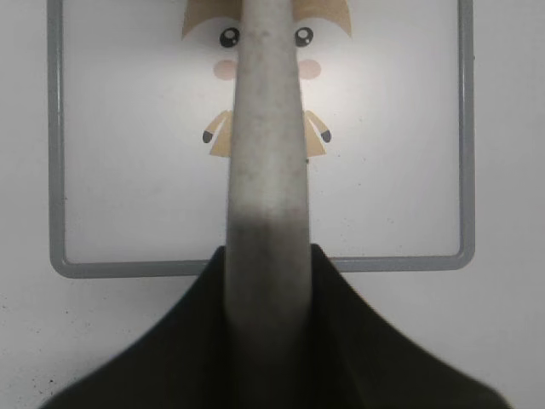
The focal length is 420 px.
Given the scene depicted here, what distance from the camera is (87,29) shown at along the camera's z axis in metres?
0.221

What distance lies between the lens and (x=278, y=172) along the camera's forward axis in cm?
8.7

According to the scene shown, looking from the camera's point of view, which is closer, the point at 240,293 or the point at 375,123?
the point at 240,293

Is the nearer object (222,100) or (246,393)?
(246,393)

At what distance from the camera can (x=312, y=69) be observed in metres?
0.221

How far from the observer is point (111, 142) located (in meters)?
0.222

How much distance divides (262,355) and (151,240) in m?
0.150

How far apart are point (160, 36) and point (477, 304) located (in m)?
0.222

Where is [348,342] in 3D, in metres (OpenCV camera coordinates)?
(0.013, 0.026, 0.072)

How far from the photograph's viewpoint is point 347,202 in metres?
0.222

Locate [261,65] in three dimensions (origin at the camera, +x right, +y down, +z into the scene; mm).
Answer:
(-3, -27, 91)

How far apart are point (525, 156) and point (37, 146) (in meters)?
0.262

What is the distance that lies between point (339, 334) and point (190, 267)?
0.160 meters

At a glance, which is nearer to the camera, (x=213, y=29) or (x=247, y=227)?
(x=247, y=227)

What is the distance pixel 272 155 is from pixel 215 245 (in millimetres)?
143

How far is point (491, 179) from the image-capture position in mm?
225

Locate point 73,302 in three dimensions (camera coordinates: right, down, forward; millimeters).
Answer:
(-108, 62, 228)

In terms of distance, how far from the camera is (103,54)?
0.726 feet

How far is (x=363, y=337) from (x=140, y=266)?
17.3 cm

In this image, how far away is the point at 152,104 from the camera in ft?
0.725

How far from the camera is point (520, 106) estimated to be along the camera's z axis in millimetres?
225
